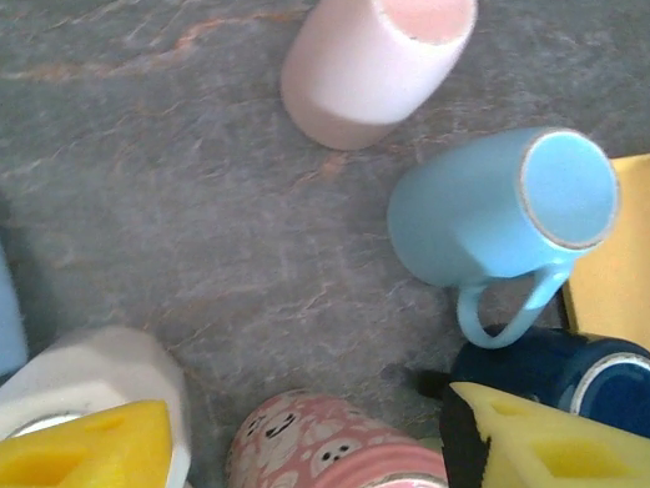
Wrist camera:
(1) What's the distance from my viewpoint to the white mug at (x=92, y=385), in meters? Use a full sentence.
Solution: The distance between the lens and the white mug at (x=92, y=385) is 0.150 m.
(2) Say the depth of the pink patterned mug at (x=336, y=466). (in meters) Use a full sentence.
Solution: The pink patterned mug at (x=336, y=466) is at a depth of 0.172 m.
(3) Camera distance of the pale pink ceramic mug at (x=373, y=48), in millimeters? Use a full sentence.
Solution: Looking through the camera, the pale pink ceramic mug at (x=373, y=48) is about 213 mm away.
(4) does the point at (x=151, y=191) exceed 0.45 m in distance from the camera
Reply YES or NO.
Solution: NO
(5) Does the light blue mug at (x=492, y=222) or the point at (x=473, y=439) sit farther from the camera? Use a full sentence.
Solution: Of the light blue mug at (x=492, y=222) and the point at (x=473, y=439), the camera is farther from the light blue mug at (x=492, y=222).
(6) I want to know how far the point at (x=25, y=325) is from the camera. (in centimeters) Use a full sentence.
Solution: The point at (x=25, y=325) sits 23.8 cm from the camera.
